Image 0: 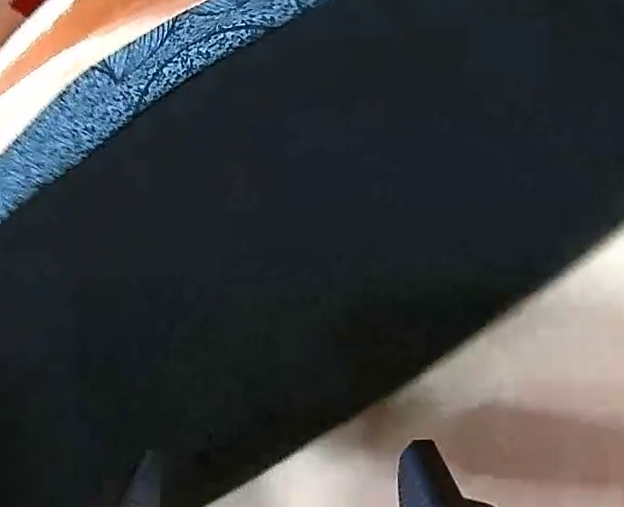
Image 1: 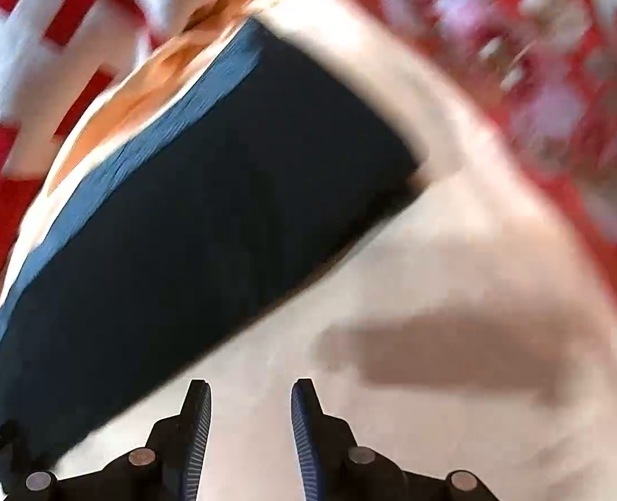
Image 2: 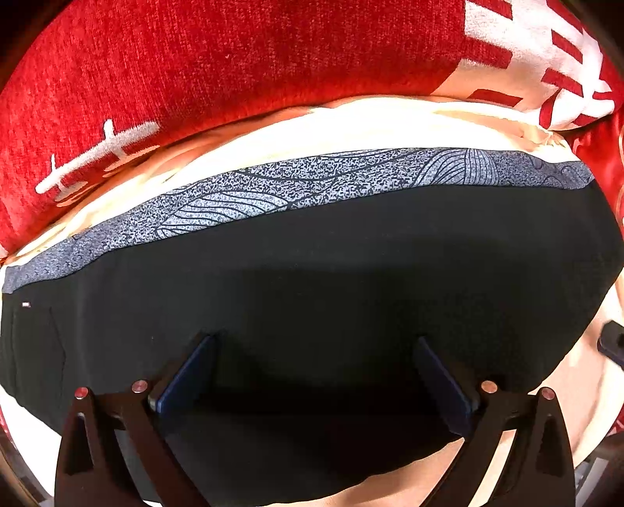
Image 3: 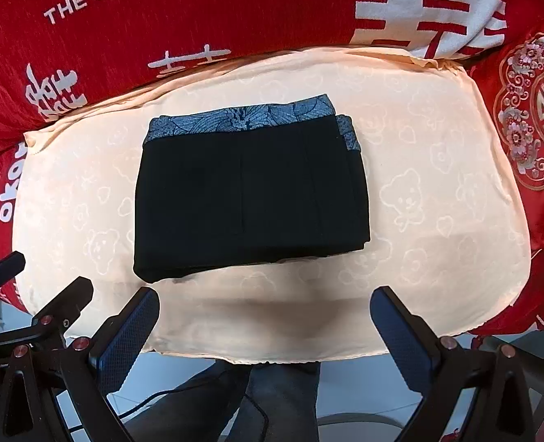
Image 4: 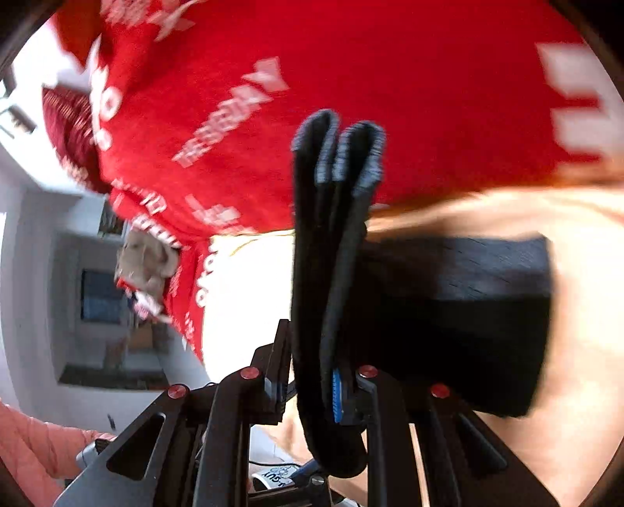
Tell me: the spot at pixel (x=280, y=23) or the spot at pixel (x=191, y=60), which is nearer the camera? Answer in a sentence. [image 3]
Looking at the spot at pixel (x=280, y=23) and the spot at pixel (x=191, y=60), the camera sits closer to the spot at pixel (x=280, y=23).
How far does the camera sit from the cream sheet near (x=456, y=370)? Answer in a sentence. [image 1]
The camera is separated from the cream sheet near (x=456, y=370) by 13.6 cm.
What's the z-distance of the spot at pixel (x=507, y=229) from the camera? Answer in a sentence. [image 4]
From the lens, the spot at pixel (x=507, y=229) is about 18.0 cm away.
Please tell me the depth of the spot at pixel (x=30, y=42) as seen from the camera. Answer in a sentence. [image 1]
The spot at pixel (x=30, y=42) has a depth from the camera of 14.3 cm.
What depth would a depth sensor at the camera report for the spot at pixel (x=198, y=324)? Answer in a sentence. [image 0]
The spot at pixel (x=198, y=324) lies at roughly 15.2 cm from the camera.
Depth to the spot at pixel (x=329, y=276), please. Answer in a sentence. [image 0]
The camera sees the spot at pixel (x=329, y=276) at a depth of 14.5 cm.
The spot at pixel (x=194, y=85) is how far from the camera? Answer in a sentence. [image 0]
The distance between the lens and the spot at pixel (x=194, y=85) is 16.9 cm.
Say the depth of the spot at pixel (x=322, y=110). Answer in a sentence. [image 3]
The distance from the camera to the spot at pixel (x=322, y=110) is 28.8 cm.
